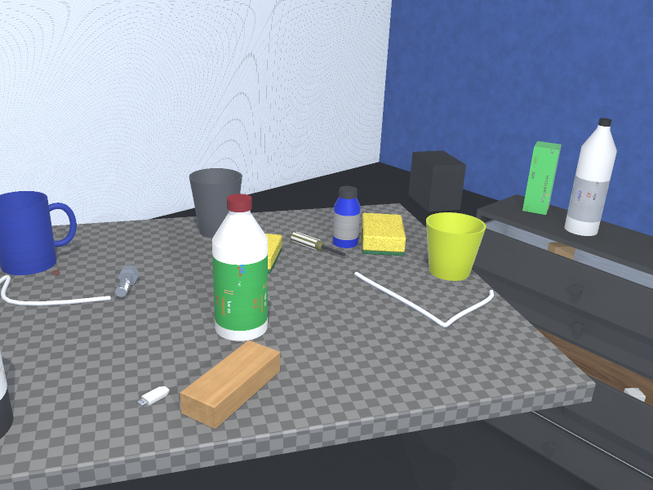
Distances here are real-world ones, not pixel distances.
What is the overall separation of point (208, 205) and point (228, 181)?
80 millimetres

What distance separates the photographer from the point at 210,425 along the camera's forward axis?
0.651 meters

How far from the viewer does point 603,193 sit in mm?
1679

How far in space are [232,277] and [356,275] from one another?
26.7cm

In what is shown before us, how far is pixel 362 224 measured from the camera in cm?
110.0

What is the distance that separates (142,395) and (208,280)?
28.7cm

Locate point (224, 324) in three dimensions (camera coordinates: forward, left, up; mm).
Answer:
(797, 129, -101)

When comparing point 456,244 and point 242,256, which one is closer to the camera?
point 242,256

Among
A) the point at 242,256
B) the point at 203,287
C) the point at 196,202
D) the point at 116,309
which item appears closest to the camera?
the point at 242,256

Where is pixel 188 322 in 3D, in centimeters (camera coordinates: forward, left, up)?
(83.6, 18.4, -10.4)

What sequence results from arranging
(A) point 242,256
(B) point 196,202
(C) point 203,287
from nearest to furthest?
(A) point 242,256 < (C) point 203,287 < (B) point 196,202

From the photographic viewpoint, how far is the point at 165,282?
93.8 centimetres

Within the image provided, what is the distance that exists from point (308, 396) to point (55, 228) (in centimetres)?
63.5

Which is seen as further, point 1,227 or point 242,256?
point 1,227

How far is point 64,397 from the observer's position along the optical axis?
2.254 ft

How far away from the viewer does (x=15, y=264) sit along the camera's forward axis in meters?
0.931

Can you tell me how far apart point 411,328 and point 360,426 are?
205 millimetres

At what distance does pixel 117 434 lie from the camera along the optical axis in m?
0.638

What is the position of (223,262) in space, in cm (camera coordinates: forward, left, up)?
(76.2, 12.5, -2.1)

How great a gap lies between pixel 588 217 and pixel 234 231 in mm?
1252

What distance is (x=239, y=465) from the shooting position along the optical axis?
6.065 feet

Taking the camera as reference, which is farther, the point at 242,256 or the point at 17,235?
the point at 17,235

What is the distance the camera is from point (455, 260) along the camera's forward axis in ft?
3.148
